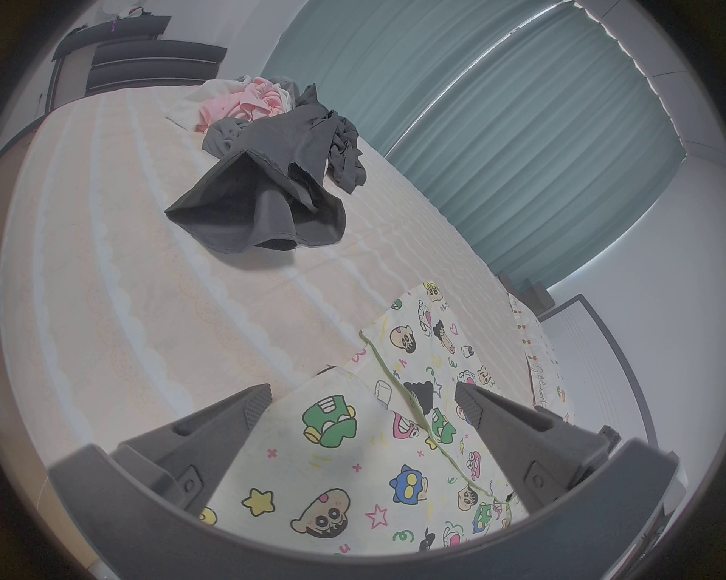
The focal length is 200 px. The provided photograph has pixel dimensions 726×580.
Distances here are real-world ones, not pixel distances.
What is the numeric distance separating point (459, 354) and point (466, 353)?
0.029m

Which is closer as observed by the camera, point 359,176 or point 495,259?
point 359,176

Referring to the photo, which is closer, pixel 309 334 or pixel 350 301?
pixel 309 334

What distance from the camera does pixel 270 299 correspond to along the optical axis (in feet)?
0.577

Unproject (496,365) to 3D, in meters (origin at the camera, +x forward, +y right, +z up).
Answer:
(0.410, 0.337, -0.189)

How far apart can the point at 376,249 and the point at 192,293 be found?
11.07 inches

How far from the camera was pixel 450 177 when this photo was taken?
1.184 meters

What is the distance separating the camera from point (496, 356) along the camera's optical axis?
0.443 m

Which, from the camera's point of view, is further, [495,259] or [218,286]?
[495,259]

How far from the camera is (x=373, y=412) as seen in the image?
16.3 centimetres

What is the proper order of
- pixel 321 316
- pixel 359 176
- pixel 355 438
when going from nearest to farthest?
pixel 355 438 → pixel 321 316 → pixel 359 176

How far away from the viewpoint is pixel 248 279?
6.76 inches

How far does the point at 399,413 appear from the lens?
0.182m

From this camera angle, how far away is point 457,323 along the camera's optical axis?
0.368 meters

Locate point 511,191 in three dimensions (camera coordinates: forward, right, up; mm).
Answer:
(1054, 1037, 683)

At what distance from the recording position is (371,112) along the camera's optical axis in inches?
44.41

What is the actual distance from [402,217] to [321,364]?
1.619 feet

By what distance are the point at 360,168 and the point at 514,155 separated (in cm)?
124.5

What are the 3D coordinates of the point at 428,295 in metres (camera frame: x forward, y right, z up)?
(0.357, 0.125, -0.010)

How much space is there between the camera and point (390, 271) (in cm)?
33.3

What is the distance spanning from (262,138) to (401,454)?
396mm

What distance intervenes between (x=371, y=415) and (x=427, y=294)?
0.247 meters

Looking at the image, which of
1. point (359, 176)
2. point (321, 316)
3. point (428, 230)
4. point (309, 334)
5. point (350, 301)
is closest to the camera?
point (309, 334)
